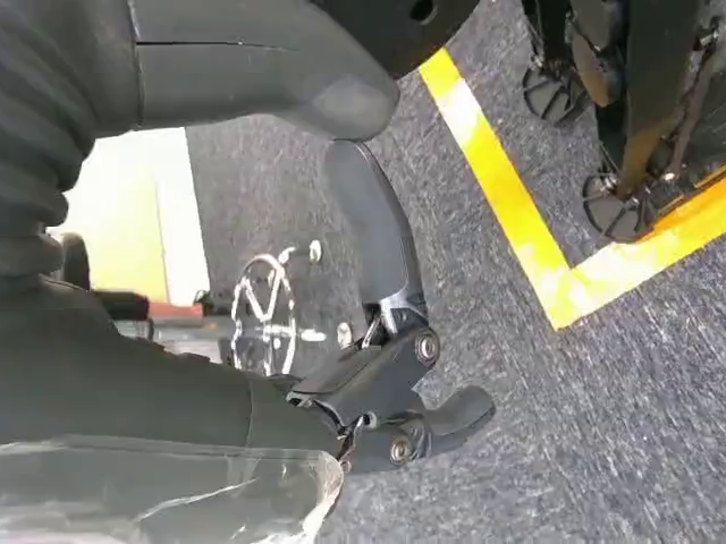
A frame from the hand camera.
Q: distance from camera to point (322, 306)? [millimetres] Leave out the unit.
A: 1069
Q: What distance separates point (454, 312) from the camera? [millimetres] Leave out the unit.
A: 769
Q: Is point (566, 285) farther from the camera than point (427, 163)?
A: no
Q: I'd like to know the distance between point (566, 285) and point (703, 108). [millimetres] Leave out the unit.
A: 251
